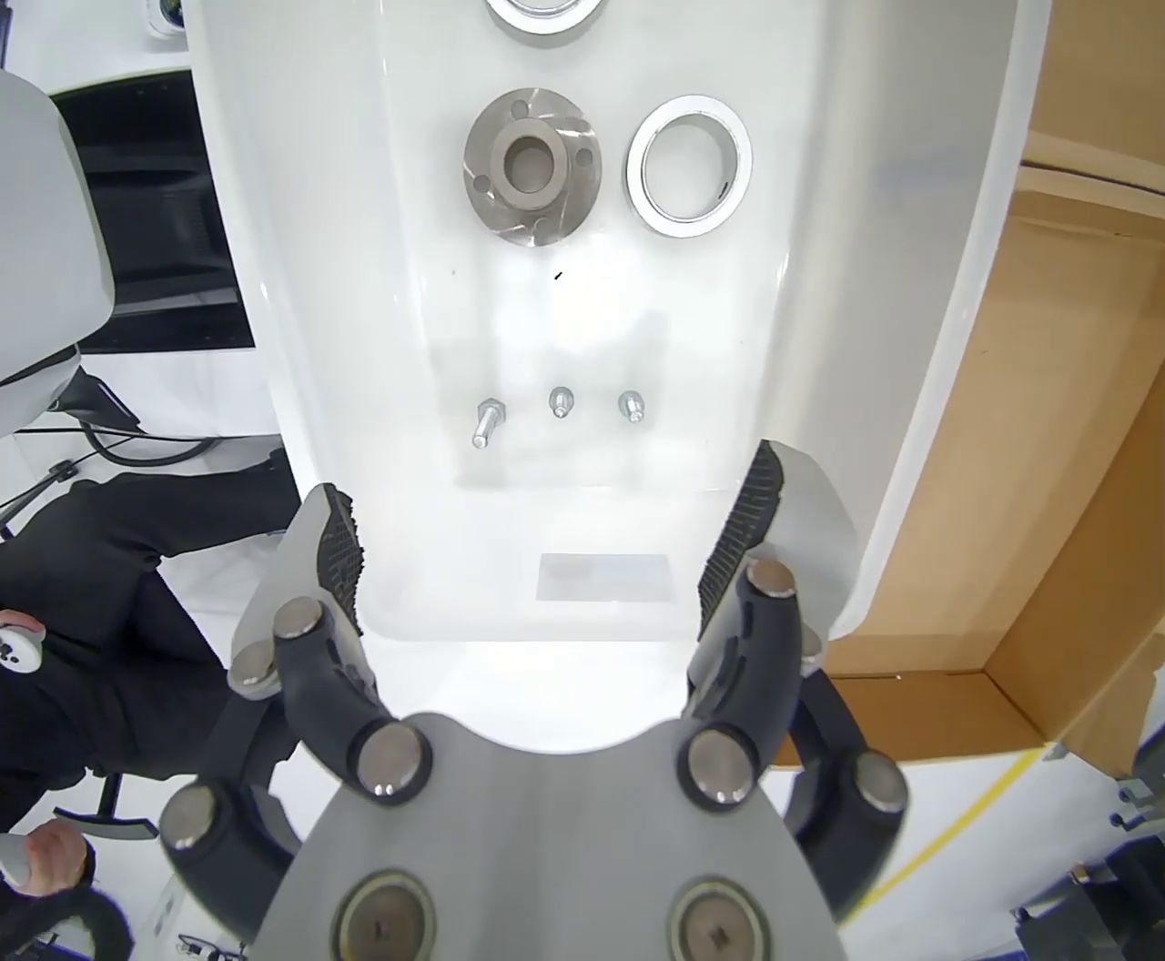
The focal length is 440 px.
- I'm wondering whether the grey flange @ column 531, row 121 is less wide than 10 cm.
- Yes.
- Which of the grey flange @ column 531, row 121 or the hex bolt @ column 491, row 411 is the shorter distance from the camera?
- The grey flange.
